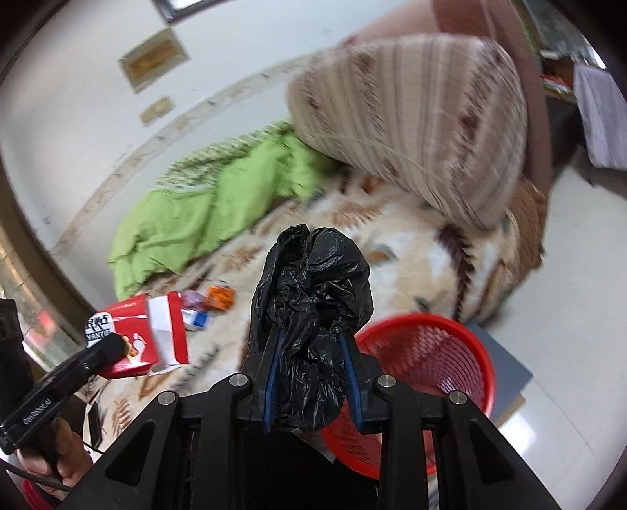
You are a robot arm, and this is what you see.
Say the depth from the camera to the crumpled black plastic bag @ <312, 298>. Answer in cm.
11.7
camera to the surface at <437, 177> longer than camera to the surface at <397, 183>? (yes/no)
no
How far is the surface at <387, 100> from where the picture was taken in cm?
35.2
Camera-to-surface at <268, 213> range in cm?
87.6
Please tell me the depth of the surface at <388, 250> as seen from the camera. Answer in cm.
42.4
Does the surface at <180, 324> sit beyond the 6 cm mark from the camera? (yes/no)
yes
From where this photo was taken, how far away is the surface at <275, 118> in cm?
102.5
